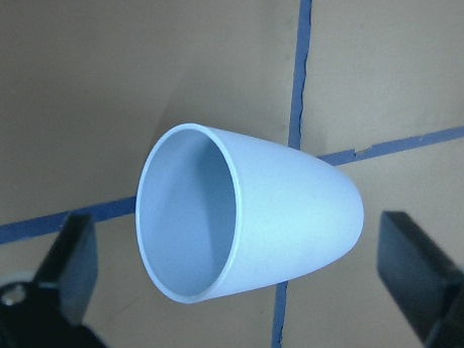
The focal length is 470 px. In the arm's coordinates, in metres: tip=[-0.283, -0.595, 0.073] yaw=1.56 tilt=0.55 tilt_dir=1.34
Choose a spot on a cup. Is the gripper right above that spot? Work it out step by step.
Cup: pixel (276, 223)
Where the gripper would land: (154, 156)
Gap right in the picture ≈ 0.024 m
Gap up in the picture ≈ -0.012 m
Picture right, in the arm's axes = (cos(yaw), sin(yaw)) = (cos(1.56), sin(1.56)) = (0.011, 1.000)
Picture up, in the arm's axes = (-sin(yaw), cos(yaw)) = (-1.000, 0.011)
Move = gap right × picture right + gap up × picture up = 0.024 × (0.011, 1.000) + (-0.012) × (-1.000, 0.011) = (0.012, 0.024) m
Target = tip + move = (-0.283, -0.595) + (0.012, 0.024) = (-0.271, -0.571) m
Length of the move = √(0.012² + 0.024²) = 0.027 m
Lined up (within 0.02 m)? 0.027 ≥ 0.02, so no
